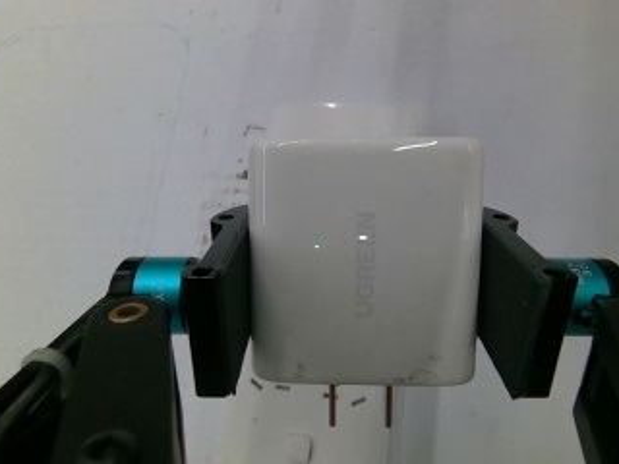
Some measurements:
The spot at pixel [78, 91] is at a depth of 33 centimeters.
The direct distance between the spot at pixel [68, 161] and the spot at pixel [122, 167] works out to 5 centimeters.
For the spot at pixel [68, 161] versus the spot at pixel [507, 24], closer to the camera is the spot at pixel [507, 24].
The direct distance between the spot at pixel [29, 420] and the spot at pixel [78, 91] works out to 33 centimeters.
By my estimate, the spot at pixel [561, 113] is 25 centimeters from the camera.
In this image, the depth of the spot at pixel [29, 420] is roughly 6 centimeters.
The range from the camera to the spot at pixel [124, 145] is 31 centimeters.
